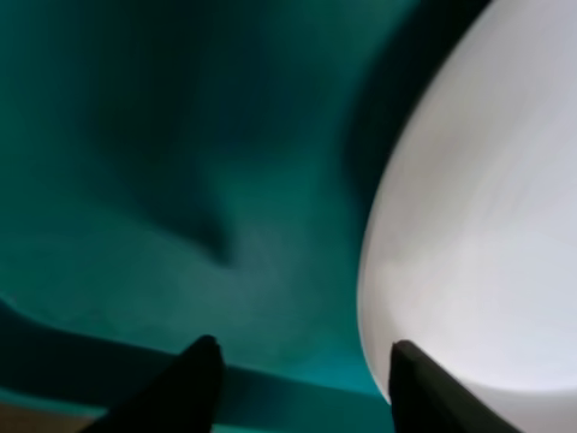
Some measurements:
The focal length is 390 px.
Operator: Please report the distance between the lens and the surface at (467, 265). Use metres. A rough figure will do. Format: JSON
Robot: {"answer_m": 0.11}
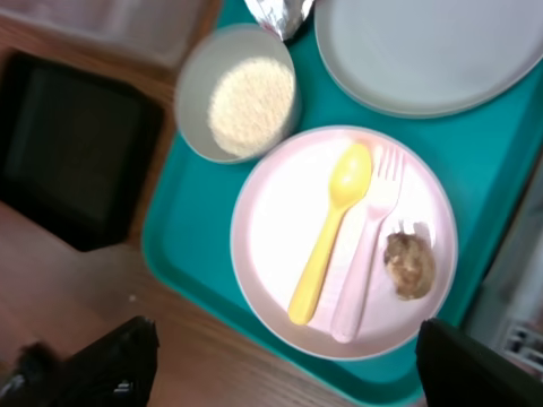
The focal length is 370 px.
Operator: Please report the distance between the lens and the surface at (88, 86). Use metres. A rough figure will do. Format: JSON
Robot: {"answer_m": 0.47}
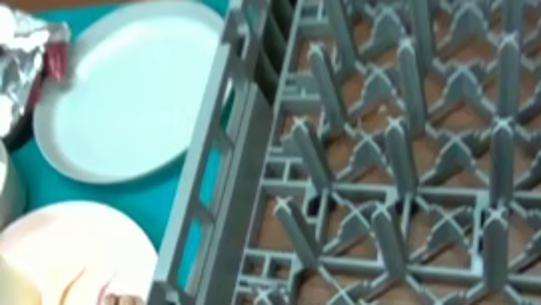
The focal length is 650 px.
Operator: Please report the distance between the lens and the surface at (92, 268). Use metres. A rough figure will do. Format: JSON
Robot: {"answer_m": 0.47}
